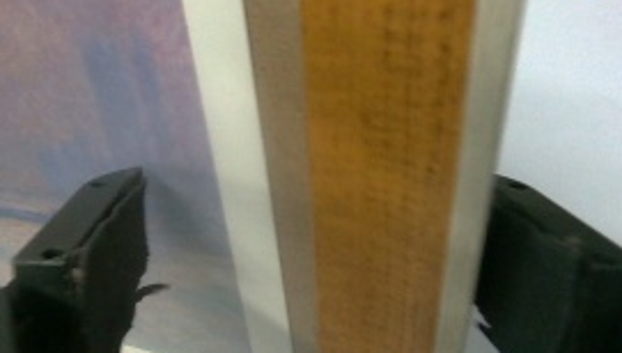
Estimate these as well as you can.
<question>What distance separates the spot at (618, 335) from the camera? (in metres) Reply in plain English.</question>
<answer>Looking through the camera, the spot at (618, 335) is about 0.071 metres away.</answer>
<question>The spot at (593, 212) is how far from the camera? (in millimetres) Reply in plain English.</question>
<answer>The range from the camera to the spot at (593, 212) is 184 millimetres.</answer>
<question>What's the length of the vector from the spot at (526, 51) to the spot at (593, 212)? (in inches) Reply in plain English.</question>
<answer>The estimated distance from the spot at (593, 212) to the spot at (526, 51) is 3.3 inches.</answer>
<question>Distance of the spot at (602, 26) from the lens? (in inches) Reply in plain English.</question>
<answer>In this image, the depth of the spot at (602, 26) is roughly 9.3 inches.</answer>
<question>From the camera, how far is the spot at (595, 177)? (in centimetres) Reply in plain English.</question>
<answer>The range from the camera to the spot at (595, 177) is 19.1 centimetres.</answer>
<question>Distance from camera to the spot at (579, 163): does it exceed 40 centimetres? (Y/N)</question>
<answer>N.</answer>
